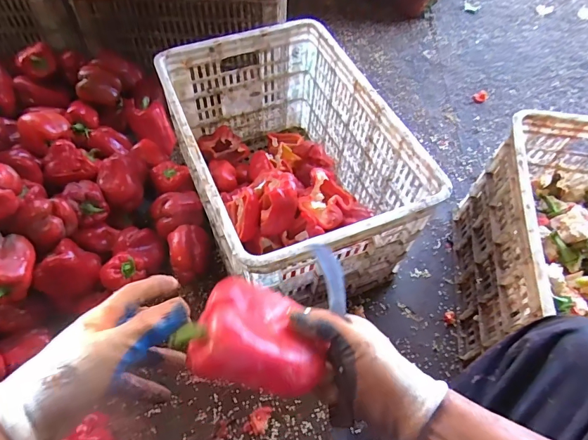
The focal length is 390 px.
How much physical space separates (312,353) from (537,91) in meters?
0.992

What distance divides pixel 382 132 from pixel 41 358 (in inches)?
23.78

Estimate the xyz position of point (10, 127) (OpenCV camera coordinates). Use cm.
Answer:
(-64.1, -20.8, 87.4)

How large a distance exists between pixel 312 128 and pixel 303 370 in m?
0.727

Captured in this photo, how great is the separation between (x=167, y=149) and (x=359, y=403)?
78.7 cm

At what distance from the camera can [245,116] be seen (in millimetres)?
948

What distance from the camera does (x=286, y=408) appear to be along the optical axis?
2.206ft

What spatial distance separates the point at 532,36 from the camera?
1139 millimetres

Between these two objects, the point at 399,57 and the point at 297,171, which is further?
the point at 399,57

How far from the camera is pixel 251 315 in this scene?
0.353 meters

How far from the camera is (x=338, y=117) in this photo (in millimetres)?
836

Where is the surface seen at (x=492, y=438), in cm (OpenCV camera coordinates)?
(15.7, 17.4, 30.9)

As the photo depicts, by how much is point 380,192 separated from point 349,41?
642mm

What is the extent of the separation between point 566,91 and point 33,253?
1.214 meters

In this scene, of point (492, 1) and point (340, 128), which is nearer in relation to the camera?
point (340, 128)

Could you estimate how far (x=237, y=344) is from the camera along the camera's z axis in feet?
1.053

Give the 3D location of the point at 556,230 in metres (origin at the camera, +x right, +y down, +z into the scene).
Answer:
(0.414, 0.018, 0.642)

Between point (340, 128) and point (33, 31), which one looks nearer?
point (340, 128)

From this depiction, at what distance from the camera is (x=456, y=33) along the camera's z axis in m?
1.186

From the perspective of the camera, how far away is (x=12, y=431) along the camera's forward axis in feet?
0.745

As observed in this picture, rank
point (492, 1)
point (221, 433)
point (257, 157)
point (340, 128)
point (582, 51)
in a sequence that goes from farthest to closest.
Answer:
point (492, 1), point (582, 51), point (257, 157), point (340, 128), point (221, 433)

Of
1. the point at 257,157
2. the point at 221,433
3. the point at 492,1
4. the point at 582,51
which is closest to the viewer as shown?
the point at 221,433

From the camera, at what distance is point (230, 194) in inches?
36.93
